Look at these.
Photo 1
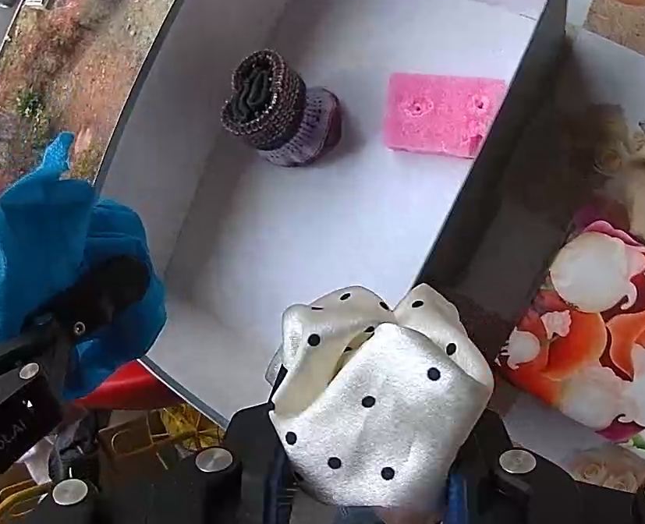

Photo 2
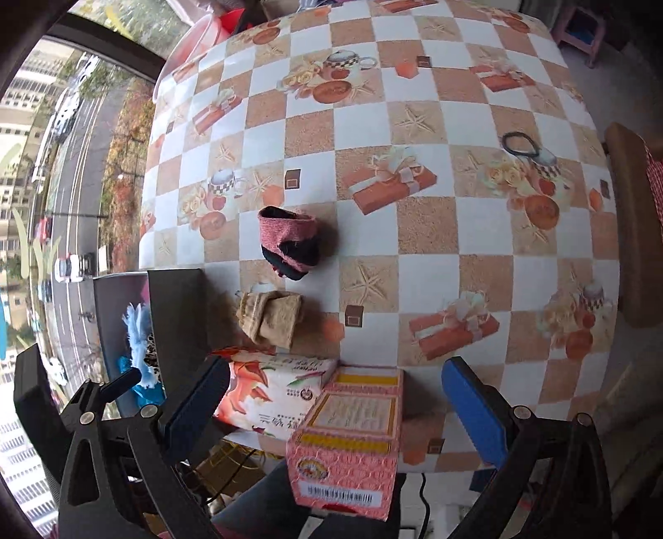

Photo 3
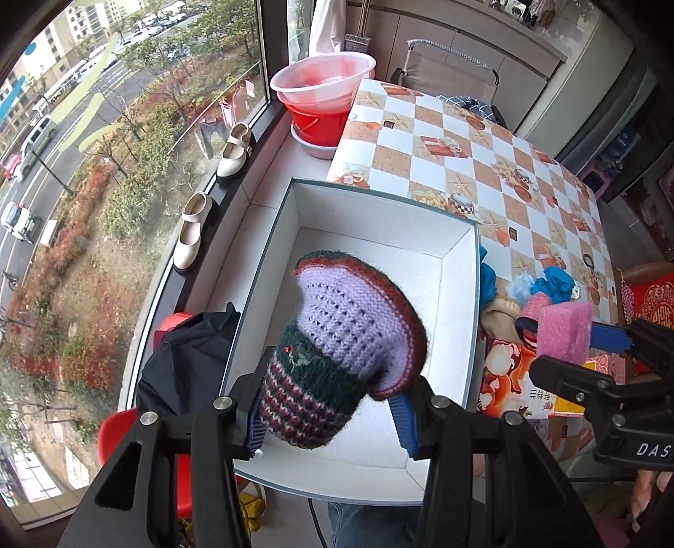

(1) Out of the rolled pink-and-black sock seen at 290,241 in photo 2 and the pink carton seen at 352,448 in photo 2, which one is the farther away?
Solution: rolled pink-and-black sock
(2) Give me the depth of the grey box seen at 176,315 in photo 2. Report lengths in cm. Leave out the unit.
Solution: 28.6
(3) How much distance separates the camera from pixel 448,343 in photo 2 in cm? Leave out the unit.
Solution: 25.6
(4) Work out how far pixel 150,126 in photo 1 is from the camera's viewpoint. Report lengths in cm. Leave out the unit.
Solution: 28.7
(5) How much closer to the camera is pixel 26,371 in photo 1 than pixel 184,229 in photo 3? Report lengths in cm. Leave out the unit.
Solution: 53.8
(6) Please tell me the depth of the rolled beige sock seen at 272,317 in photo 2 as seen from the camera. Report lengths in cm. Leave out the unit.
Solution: 27.1
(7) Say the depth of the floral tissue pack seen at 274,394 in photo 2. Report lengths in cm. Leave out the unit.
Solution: 24.4
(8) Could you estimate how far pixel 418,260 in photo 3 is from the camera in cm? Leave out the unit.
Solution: 33.1
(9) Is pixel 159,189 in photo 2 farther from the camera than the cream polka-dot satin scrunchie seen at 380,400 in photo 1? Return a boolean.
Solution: true
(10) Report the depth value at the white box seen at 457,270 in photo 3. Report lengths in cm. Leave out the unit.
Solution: 27.2
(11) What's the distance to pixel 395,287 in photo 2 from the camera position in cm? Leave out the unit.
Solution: 26.7
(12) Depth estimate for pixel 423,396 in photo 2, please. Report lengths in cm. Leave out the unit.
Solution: 26.7
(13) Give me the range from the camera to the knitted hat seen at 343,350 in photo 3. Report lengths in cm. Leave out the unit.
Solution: 7.6
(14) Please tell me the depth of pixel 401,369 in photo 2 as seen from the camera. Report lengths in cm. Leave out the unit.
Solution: 27.2
